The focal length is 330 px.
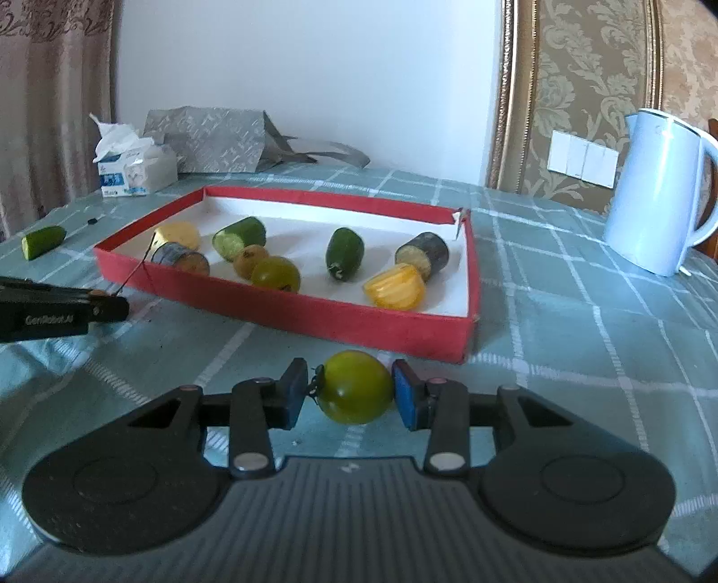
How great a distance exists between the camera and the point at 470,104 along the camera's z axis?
65.4 cm

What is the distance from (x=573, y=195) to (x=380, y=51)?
1.804ft

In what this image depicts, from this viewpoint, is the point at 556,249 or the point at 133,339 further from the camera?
the point at 556,249

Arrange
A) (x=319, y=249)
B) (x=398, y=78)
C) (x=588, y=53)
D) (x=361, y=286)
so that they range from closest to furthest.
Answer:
1. (x=361, y=286)
2. (x=319, y=249)
3. (x=588, y=53)
4. (x=398, y=78)

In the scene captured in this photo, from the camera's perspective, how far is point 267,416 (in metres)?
0.09

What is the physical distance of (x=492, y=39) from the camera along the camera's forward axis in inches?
22.04

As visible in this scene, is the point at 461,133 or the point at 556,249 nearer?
the point at 556,249

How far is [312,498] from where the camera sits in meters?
0.05

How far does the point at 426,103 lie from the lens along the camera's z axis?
684 millimetres

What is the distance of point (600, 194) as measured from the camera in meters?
0.57

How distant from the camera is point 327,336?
205 mm

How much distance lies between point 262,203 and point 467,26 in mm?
648

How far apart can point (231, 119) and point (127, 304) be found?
44.3 centimetres

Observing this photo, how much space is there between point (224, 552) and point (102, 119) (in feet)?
4.49

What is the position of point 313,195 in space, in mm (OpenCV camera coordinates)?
(-39, -99, 362)

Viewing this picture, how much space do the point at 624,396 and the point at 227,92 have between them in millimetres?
1028

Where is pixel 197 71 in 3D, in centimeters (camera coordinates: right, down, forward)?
(-44.9, -63.5, 77.2)

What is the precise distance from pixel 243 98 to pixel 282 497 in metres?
0.96

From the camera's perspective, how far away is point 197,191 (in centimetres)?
37.4

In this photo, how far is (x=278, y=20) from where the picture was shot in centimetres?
65.6

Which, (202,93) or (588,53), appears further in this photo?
(202,93)

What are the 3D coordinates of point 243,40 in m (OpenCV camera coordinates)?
(-0.287, -0.668, 0.702)

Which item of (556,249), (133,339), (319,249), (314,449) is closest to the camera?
(314,449)
